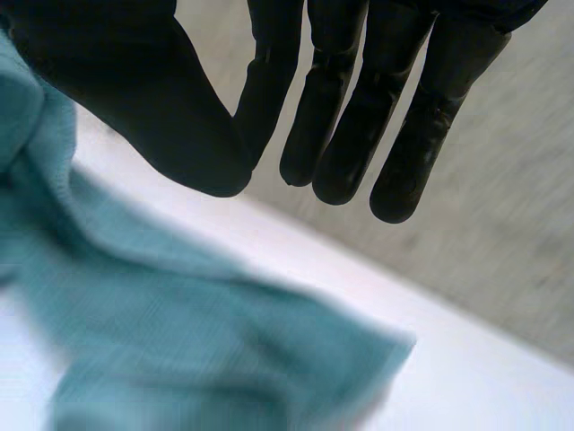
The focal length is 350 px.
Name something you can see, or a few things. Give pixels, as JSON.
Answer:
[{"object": "towel", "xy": [179, 351]}]

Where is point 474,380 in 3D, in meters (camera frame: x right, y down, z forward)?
(0.245, 0.215, 0.448)

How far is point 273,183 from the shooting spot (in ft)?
2.416

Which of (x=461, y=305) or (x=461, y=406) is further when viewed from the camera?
(x=461, y=305)

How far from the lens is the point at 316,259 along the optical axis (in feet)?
1.955

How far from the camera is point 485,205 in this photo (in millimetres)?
569

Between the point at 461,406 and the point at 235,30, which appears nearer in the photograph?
the point at 461,406

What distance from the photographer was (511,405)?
0.429 m

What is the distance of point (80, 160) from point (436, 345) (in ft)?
2.132

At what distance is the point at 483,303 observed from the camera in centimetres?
58.5

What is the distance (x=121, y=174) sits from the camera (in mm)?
633

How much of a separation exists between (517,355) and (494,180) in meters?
0.270

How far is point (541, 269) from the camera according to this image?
54.5 cm

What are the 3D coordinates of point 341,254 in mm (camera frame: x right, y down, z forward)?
(105, 77, 647)

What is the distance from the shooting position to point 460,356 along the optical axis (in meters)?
0.482

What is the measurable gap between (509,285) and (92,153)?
0.782 metres

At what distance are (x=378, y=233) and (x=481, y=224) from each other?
0.169m
